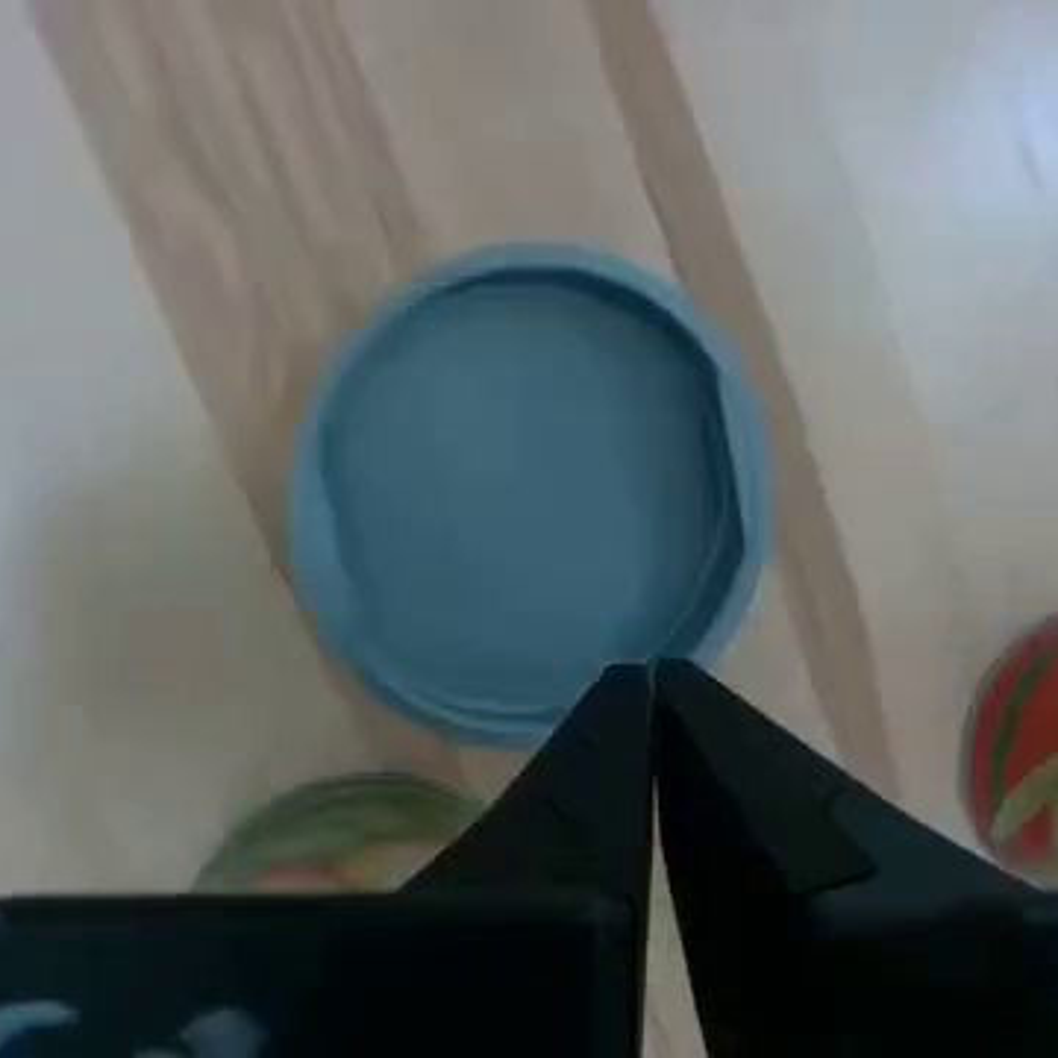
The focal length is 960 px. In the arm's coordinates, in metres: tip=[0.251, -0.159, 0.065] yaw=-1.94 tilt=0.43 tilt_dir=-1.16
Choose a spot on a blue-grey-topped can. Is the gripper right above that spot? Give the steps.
Blue-grey-topped can: at (524, 486)
Where the gripper would land: (502, 626)
Error right in the image ≈ 0.004 m
Error up in the image ≈ 0.025 m
Image right, in the arm's axes = (cos(yaw), sin(yaw)) = (cos(-1.94), sin(-1.94)) = (-0.361, -0.933)
Image up, in the arm's axes = (-sin(yaw), cos(yaw)) = (0.933, -0.361)
Move = error right × image right + error up × image up = 0.004 × (-0.361, -0.933) + 0.025 × (0.933, -0.361) = (0.022, -0.013) m
New position = tip + move = (0.251, -0.159) + (0.022, -0.013) = (0.273, -0.172) m
Distance to move = √(0.022² + (-0.013)²) = 0.026 m
Lined up (within 0.02 m)? 0.026 ≥ 0.02, so no
